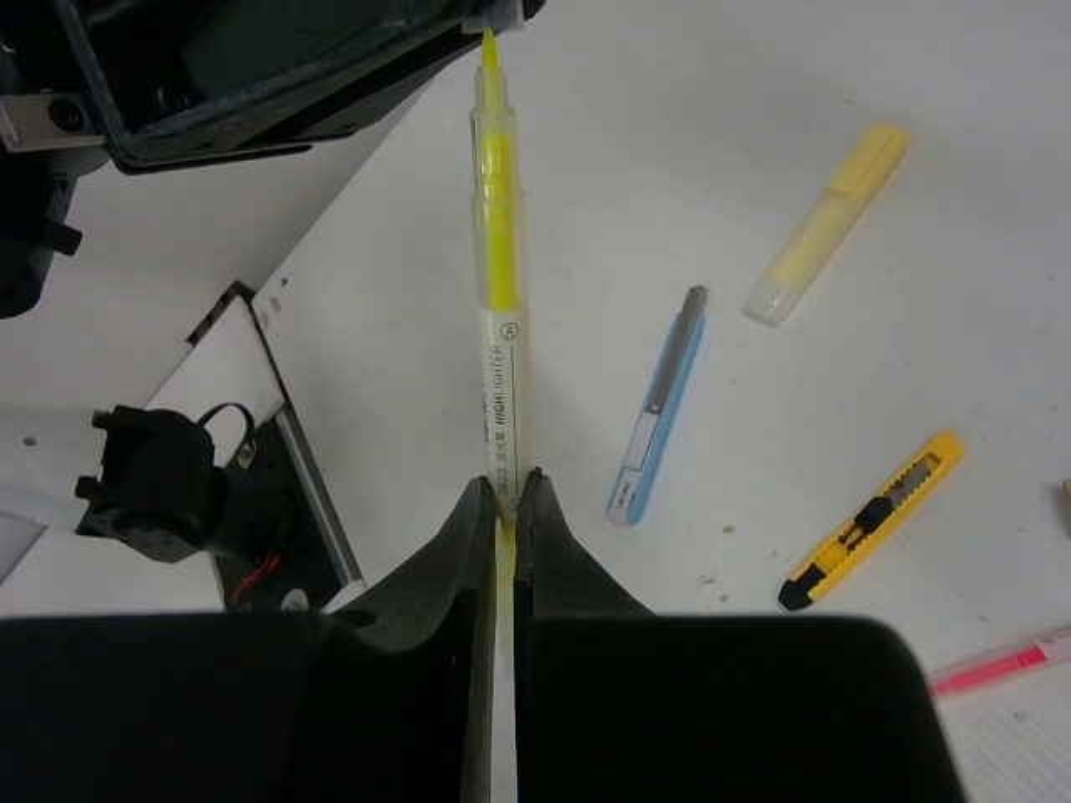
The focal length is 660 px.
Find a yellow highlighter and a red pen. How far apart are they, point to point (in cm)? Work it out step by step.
Yellow highlighter: at (864, 171), depth ≈ 33.4 cm
Red pen: at (1046, 651), depth ≈ 23.7 cm
Offset in the image plane ≈ 21.0 cm
Depth offset = 33.4 − 23.7 = 9.7 cm
Distance = √(offset in the image plane² + depth offset²) = √(21.0² + 9.7²) = 23.1 cm
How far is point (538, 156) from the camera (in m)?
0.51
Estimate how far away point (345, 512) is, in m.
0.49
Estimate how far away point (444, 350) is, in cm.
49.2
